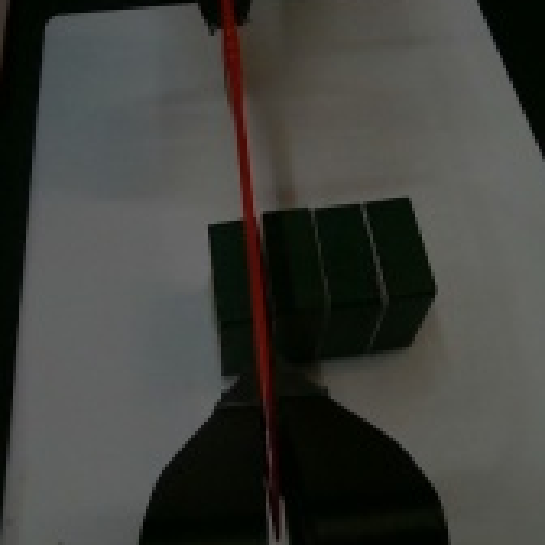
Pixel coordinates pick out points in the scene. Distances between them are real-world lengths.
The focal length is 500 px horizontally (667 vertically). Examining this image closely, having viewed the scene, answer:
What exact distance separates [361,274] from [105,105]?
0.173m

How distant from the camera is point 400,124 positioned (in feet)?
0.931

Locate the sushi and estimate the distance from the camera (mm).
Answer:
[319, 283], 190 mm

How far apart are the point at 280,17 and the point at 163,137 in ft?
0.333

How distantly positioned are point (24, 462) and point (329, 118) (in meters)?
0.200

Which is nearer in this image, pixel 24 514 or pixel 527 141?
pixel 24 514

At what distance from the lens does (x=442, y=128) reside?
28.4 cm

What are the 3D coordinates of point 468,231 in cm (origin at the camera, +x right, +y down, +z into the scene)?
(9.8, -1.5, 25.4)

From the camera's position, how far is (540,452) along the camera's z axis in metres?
0.207

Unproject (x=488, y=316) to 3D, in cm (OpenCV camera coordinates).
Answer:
(10.0, 1.5, 23.4)

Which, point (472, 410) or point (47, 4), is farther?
point (47, 4)

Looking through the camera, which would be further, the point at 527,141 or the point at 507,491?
the point at 527,141

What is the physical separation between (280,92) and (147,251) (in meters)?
0.108

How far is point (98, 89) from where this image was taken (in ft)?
0.950

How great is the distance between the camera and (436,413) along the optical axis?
0.213 meters

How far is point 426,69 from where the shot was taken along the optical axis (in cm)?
30.3

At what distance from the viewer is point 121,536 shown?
18.5cm

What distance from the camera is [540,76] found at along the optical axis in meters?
0.309
